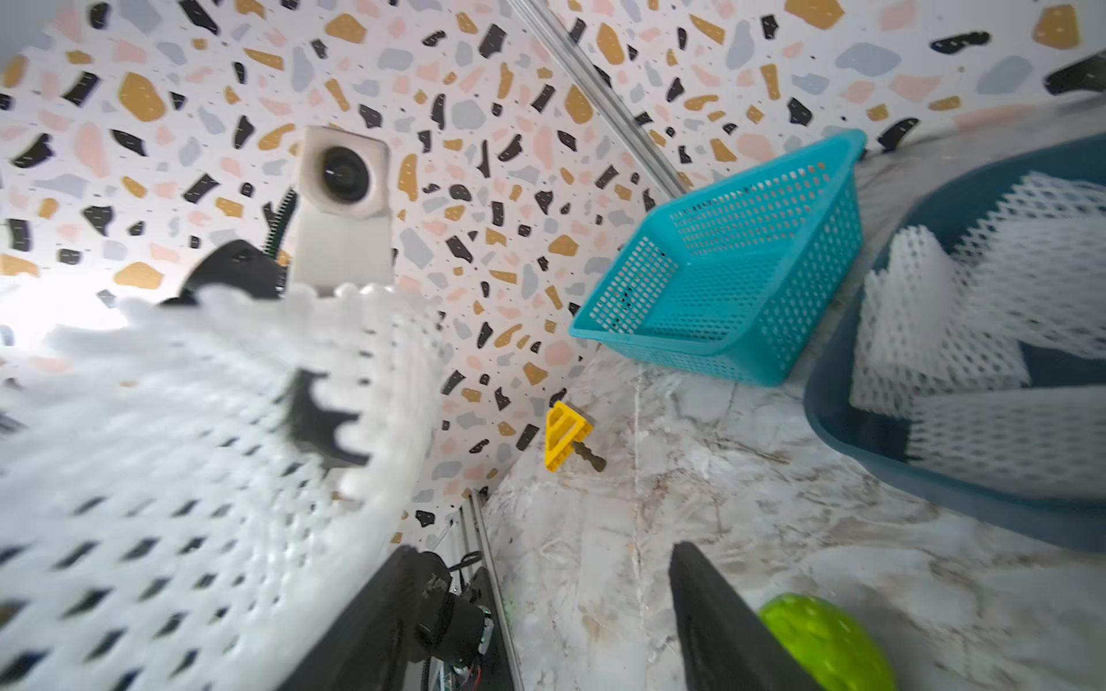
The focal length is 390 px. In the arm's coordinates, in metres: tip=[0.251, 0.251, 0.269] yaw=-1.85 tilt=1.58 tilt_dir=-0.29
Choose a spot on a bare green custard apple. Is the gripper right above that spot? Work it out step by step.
Bare green custard apple: at (826, 640)
Where the gripper would land: below the picture
Gap right in the picture ≈ 0.011 m
Gap up in the picture ≈ 0.058 m
Picture right, in the arm's axes = (cos(yaw), sin(yaw)) = (cos(-1.85), sin(-1.85)) = (-0.276, -0.961)
Picture up, in the arm's axes = (-sin(yaw), cos(yaw)) = (0.961, -0.276)
Move = gap right · picture right + gap up · picture up = 0.011 · (-0.276, -0.961) + 0.058 · (0.961, -0.276) = (0.053, -0.027) m
Target = tip + move = (0.251, 0.251) + (0.053, -0.027) = (0.304, 0.224) m
Length of the move = √(0.053² + (-0.027)²) = 0.059 m
Lined up (within 0.02 m)? 0.059 ≥ 0.02, so no
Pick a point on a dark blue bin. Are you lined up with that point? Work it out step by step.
Dark blue bin: at (947, 491)
Where the gripper would land: below the picture
Gap right in the picture ≈ 0.104 m
Gap up in the picture ≈ 0.094 m
Picture right, in the arm's axes = (cos(yaw), sin(yaw)) = (cos(-1.85), sin(-1.85)) = (-0.276, -0.961)
Picture up, in the arm's axes = (-sin(yaw), cos(yaw)) = (0.961, -0.276)
Move = gap right · picture right + gap up · picture up = 0.104 · (-0.276, -0.961) + 0.094 · (0.961, -0.276) = (0.062, -0.126) m
Target = tip + move = (0.251, 0.251) + (0.062, -0.126) = (0.313, 0.125) m
Length of the move = √(0.062² + (-0.126)²) = 0.140 m
Lined up (within 0.02 m)? 0.140 ≥ 0.02, so no
